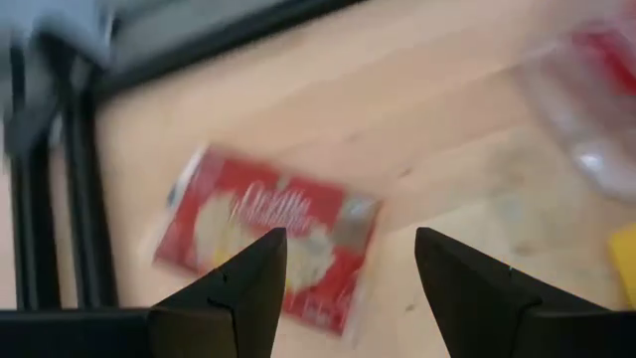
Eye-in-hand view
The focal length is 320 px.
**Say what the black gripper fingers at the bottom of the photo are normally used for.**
They are used for grasping and picking up objects.

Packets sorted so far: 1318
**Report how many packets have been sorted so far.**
So far, 1318 packets have been sorted.

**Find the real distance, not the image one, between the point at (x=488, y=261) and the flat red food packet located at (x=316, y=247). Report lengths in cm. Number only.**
16.7

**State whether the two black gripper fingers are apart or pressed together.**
The two gripper fingers are apart.

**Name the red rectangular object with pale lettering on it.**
A printed red packet

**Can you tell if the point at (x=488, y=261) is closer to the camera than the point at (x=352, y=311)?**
Yes

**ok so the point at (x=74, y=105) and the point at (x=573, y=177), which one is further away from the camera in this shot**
point at (x=74, y=105)

